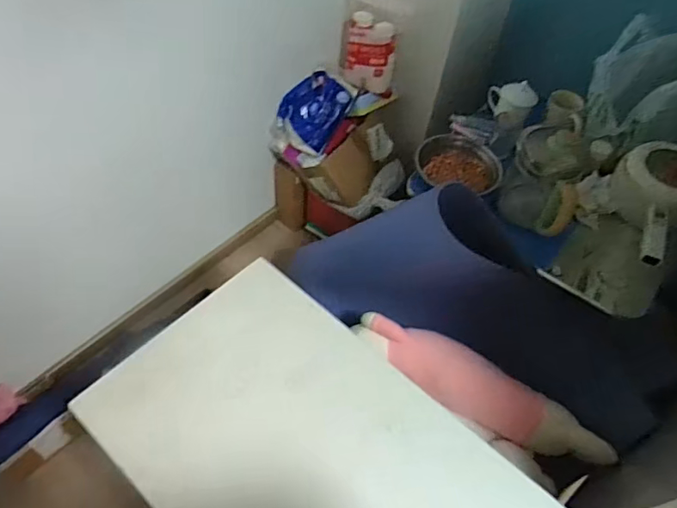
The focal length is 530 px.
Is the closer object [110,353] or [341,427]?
[341,427]

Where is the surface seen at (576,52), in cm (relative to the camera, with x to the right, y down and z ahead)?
(56.4, -47.6, 128.5)

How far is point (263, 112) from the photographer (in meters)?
1.709

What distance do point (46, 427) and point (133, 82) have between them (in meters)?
1.040

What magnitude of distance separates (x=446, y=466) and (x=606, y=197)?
2.428 ft

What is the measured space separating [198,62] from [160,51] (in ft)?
0.402

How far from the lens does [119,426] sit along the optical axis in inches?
38.04

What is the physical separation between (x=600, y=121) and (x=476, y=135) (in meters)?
0.282

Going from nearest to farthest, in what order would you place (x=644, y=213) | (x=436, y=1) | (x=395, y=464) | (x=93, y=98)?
(x=395, y=464) → (x=644, y=213) → (x=436, y=1) → (x=93, y=98)

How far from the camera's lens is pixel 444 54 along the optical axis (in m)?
1.422

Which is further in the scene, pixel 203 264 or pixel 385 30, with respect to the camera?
pixel 203 264

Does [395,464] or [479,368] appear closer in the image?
[395,464]

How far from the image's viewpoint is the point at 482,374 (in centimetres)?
126.3

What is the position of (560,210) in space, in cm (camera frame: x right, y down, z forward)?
(45.2, -8.7, 109.2)

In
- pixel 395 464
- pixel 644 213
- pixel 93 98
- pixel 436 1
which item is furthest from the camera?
pixel 93 98

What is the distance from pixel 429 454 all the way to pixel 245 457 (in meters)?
0.356

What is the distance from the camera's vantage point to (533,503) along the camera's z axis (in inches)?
36.28

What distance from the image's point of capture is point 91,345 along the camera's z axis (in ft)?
4.514

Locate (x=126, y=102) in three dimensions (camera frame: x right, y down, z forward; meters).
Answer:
(-0.670, -0.474, 1.674)

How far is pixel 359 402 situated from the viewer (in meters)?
1.023

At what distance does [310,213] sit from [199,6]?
2.245 feet

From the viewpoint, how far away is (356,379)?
1040 mm

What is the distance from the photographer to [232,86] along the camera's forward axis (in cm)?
167.5
